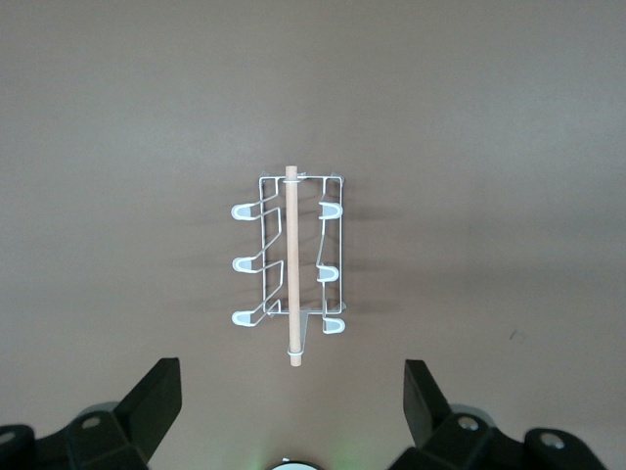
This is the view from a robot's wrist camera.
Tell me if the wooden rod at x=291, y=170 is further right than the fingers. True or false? false
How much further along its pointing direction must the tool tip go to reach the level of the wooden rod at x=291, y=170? approx. 28.4cm
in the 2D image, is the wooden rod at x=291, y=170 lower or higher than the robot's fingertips higher
